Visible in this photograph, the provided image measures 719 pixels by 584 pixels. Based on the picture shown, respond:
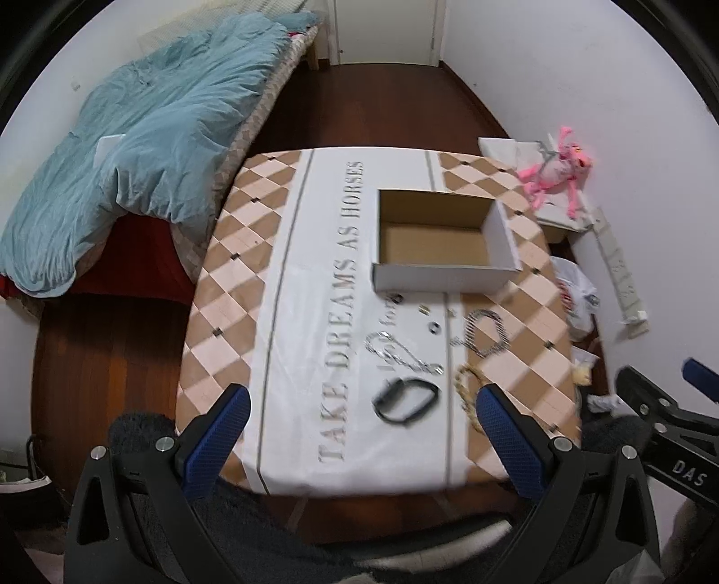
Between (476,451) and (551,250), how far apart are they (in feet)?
2.97

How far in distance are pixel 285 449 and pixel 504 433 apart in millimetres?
278

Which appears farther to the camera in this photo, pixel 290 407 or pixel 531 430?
pixel 290 407

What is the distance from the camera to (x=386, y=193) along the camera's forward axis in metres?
0.35

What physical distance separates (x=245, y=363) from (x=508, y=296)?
37.2 centimetres

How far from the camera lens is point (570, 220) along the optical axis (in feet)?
2.39

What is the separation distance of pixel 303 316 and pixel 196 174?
32.5 centimetres

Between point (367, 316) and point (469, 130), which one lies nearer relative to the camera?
point (367, 316)

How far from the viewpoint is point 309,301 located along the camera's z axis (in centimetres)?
36.0

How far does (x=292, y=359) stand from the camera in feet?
1.08

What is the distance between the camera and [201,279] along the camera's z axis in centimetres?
37.7

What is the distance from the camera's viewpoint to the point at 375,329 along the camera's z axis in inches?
13.52

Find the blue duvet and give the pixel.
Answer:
(135, 148)

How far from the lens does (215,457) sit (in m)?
0.07

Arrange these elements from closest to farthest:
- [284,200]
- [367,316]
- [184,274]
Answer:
[367,316], [284,200], [184,274]

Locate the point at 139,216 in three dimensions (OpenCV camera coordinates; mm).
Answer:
(-428, -172, 385)

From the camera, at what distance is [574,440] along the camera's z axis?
0.27 meters

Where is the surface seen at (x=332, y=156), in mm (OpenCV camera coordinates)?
(-55, -286, 475)
